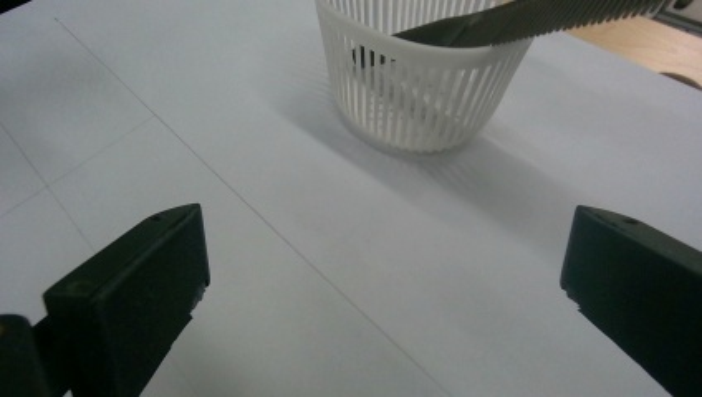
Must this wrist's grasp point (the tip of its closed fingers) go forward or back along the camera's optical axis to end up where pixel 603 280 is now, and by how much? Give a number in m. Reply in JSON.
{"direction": "back", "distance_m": 0.033}

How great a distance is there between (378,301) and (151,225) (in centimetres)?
15.6

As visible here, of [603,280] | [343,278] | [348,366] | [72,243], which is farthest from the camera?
[72,243]

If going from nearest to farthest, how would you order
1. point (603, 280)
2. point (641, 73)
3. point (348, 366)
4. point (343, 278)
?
point (603, 280), point (348, 366), point (343, 278), point (641, 73)

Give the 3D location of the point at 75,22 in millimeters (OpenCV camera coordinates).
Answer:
(-276, -176, 358)

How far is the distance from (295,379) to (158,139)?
0.206 metres

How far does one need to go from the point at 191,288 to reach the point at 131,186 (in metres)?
0.217

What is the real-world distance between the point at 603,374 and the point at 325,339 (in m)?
0.147

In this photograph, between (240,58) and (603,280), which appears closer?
(603,280)

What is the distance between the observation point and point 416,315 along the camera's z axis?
0.205 meters

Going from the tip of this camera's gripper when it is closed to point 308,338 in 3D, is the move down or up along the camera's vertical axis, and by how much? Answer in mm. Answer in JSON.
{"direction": "down", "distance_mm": 72}

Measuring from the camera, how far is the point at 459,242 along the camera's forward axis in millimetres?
225

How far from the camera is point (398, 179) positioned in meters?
0.250

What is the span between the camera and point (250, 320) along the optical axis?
208mm

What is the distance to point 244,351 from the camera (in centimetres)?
20.0

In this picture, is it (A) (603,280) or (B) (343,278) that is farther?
(B) (343,278)

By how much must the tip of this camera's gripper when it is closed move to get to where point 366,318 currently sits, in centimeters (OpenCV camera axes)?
(0.1, 6.2, 9.3)

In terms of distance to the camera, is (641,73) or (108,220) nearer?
(108,220)

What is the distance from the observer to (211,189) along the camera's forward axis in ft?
0.833

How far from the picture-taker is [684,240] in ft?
0.719

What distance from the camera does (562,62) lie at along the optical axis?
0.979ft

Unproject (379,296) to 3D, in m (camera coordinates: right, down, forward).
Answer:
(0.017, 0.058, 0.211)

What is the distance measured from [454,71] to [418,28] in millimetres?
71

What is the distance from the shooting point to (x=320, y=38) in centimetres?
32.8

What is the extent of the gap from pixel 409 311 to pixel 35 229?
25.7 centimetres

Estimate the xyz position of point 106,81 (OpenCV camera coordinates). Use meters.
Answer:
(-0.215, -0.103, 0.315)

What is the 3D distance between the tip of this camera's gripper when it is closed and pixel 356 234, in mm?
120
